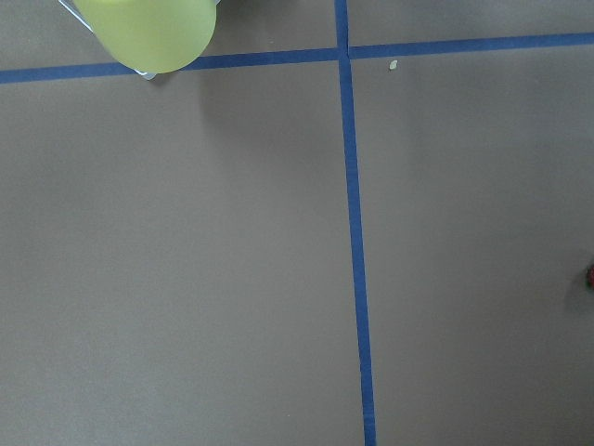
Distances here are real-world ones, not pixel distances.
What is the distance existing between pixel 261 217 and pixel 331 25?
6.46 inches

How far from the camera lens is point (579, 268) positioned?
36.7 cm

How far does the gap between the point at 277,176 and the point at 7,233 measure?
221 millimetres

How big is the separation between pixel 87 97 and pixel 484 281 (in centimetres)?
35.7

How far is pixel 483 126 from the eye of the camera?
0.355m

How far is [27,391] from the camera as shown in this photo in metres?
0.356

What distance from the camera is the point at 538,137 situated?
1.174 ft

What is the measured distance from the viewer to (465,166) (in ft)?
1.171

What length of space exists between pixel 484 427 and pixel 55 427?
0.366 m

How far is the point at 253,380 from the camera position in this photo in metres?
0.363

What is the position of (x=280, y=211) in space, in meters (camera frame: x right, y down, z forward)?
(-0.014, -0.012, 0.354)

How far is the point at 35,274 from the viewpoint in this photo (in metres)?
0.349

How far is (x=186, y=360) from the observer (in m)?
0.359

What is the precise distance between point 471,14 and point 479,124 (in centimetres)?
8.8

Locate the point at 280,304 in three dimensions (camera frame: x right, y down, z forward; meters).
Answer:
(-0.014, 0.065, 0.359)

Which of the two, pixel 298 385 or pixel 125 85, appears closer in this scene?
pixel 125 85

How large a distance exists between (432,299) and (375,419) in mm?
114

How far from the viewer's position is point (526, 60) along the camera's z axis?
35.3 cm

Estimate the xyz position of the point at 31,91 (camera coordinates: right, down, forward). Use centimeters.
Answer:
(-21.0, -10.6, 33.9)
